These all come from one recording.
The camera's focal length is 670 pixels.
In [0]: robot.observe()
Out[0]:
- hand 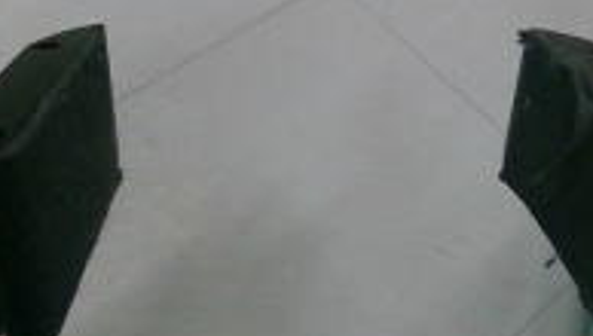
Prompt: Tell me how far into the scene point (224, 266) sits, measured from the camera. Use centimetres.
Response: about 13.2 cm

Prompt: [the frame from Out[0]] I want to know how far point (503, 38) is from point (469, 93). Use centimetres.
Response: about 2.0 cm

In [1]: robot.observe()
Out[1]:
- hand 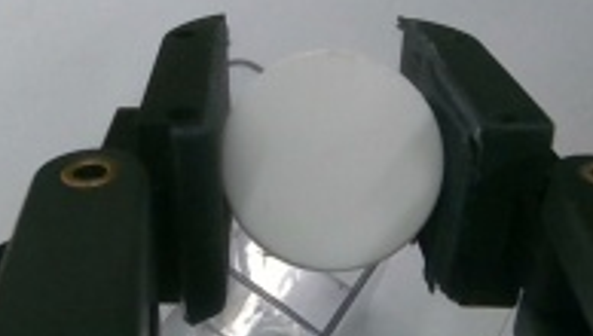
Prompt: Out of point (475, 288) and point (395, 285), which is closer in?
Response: point (475, 288)

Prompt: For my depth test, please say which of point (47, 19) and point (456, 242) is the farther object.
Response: point (47, 19)

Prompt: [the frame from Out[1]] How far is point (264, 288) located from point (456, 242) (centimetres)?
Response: about 16.3 cm

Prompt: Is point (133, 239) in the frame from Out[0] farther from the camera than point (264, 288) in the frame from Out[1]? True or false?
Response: false

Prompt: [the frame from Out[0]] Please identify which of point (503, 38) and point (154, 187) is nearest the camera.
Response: point (154, 187)

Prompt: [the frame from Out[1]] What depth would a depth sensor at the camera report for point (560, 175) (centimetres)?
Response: about 8.2 cm

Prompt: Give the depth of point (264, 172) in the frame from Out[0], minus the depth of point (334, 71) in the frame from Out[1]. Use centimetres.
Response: 4.7 cm

